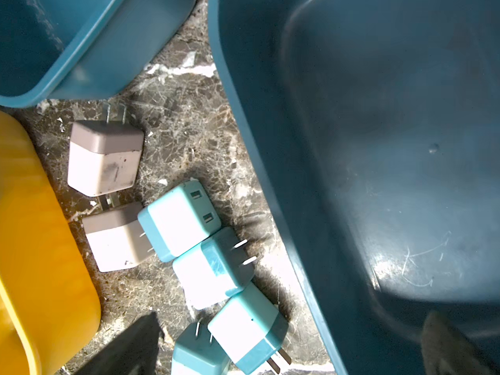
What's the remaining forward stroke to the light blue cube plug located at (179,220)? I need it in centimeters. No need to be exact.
9

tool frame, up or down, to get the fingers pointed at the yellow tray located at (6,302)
down

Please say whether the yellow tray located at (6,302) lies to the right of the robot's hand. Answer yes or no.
no

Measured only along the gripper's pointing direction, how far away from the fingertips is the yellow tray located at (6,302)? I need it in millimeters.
63

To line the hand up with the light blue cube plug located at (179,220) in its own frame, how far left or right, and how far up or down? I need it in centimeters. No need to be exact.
left: 8; down: 2

